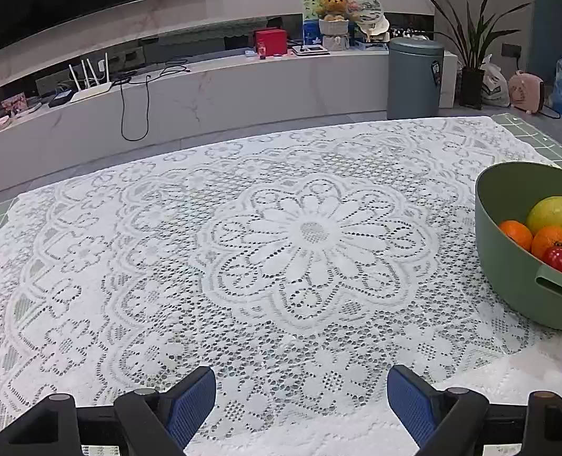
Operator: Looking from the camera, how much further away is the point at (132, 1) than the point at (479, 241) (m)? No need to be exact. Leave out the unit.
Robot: 1.20
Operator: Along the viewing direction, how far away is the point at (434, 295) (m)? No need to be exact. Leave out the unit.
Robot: 0.33
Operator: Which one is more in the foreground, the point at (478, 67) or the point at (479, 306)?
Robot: point at (479, 306)
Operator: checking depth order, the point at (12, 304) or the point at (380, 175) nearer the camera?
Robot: point at (12, 304)
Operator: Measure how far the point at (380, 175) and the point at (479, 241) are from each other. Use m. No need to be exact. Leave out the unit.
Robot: 0.22
